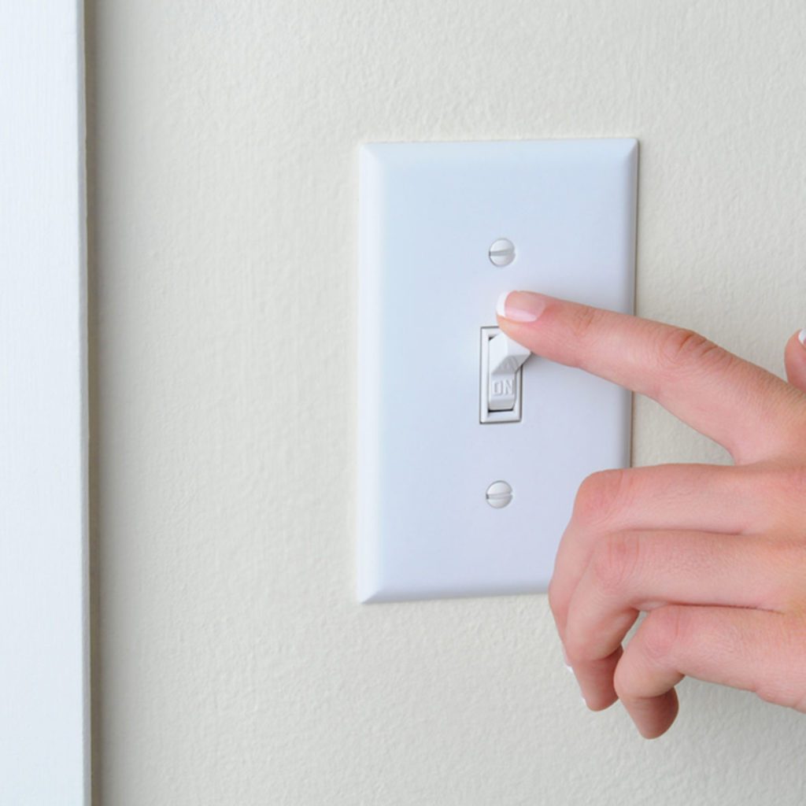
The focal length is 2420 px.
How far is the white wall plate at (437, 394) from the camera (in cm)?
59.2
